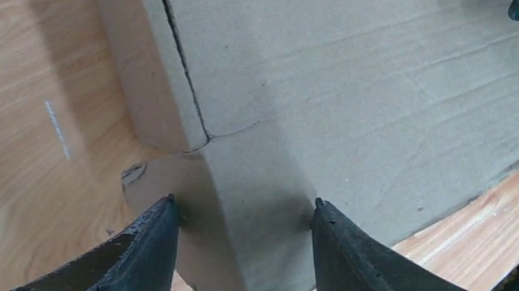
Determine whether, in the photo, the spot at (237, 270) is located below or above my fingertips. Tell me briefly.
In the photo, the spot at (237, 270) is below the fingertips.
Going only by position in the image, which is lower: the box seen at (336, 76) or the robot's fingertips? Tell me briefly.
The robot's fingertips are lower in the image.
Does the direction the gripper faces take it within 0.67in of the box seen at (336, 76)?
nope
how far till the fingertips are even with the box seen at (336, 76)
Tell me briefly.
The along-axis distance from the fingertips to the box seen at (336, 76) works out to 34mm.
